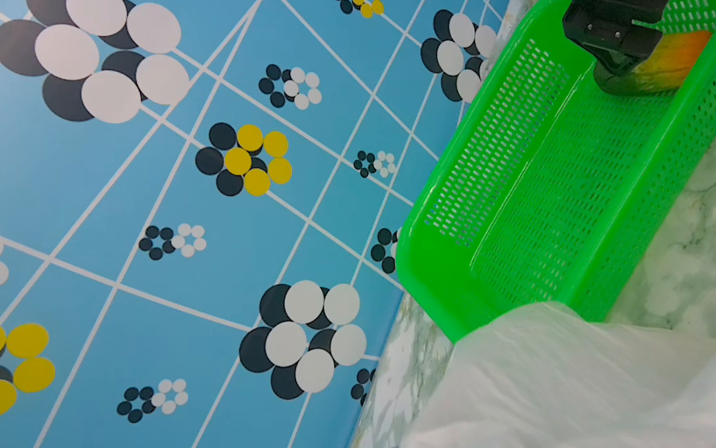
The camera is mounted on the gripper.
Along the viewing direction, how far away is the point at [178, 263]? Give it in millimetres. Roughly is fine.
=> ~561 millimetres
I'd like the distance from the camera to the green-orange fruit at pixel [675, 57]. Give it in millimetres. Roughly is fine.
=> ~371 millimetres
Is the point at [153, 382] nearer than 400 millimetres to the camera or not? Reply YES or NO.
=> NO
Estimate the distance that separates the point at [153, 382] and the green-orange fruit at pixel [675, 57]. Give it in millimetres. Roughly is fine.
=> ~631 millimetres
